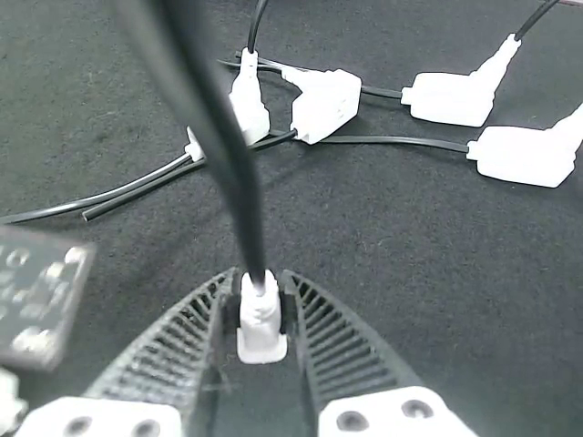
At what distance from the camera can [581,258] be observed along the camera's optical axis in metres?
0.226

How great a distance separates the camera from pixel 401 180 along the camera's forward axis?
255 millimetres

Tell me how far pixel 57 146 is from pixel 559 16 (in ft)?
1.275

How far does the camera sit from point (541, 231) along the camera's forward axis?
0.771 ft

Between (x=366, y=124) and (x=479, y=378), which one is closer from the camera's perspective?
(x=479, y=378)

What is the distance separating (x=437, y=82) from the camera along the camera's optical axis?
26.9 centimetres

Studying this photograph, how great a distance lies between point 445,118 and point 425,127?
13mm

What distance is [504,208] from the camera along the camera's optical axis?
0.799 feet

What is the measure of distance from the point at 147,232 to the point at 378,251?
0.441 ft

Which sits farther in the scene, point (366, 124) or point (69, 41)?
point (69, 41)

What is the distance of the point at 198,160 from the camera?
0.268 metres

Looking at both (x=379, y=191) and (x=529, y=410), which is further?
(x=379, y=191)

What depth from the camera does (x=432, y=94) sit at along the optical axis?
268 millimetres

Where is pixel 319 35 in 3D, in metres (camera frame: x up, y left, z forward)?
(0.138, -0.026, 0.324)

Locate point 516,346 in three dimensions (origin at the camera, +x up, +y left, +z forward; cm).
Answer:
(-6.6, -11.4, 20.5)

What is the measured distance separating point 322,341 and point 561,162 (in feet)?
0.699

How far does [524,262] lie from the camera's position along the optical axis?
8.90 inches

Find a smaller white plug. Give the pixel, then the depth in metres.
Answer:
(259,326), 0.118 metres
